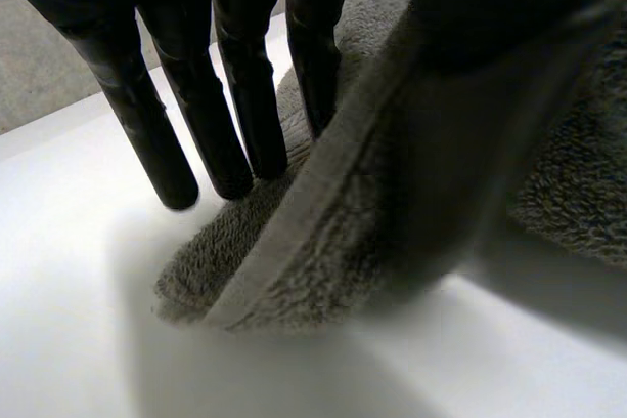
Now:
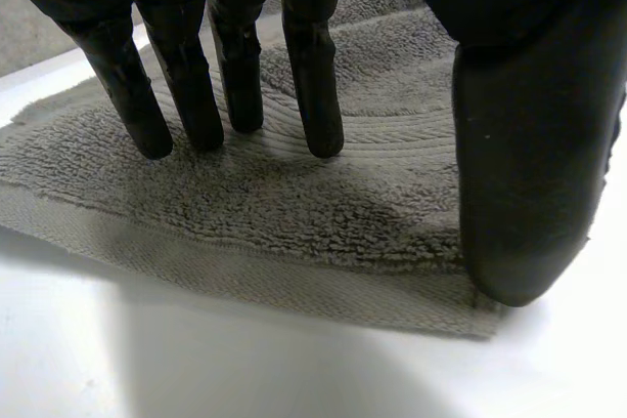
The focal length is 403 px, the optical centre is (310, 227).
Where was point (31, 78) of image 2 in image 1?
[94, 112]
